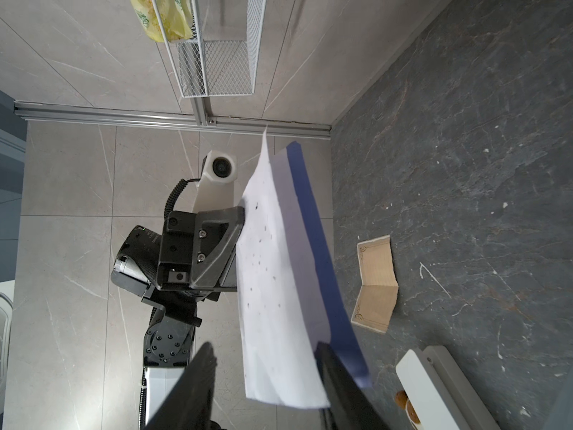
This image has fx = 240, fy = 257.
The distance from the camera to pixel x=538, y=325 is 27.9 centimeters.
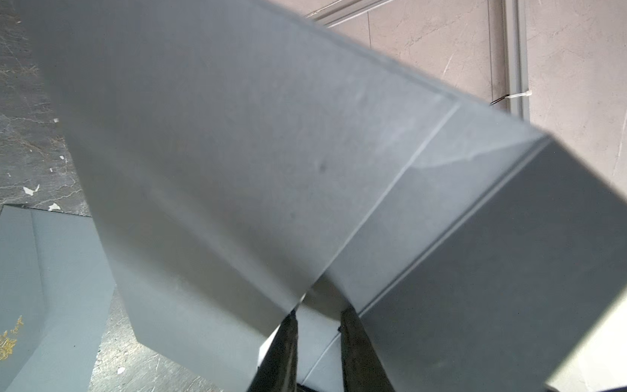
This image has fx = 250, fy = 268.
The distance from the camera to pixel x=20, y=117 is 26.0 centimeters.
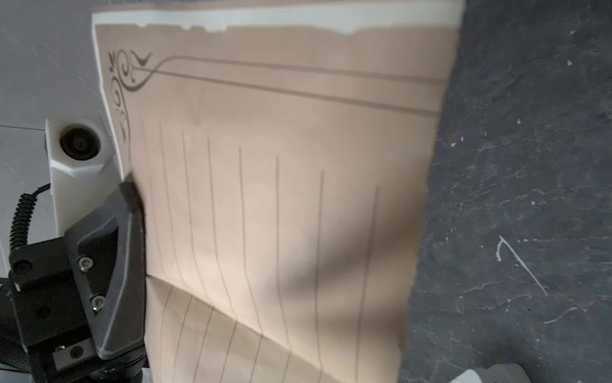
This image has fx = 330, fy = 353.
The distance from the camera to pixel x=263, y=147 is 8.2 centimeters.
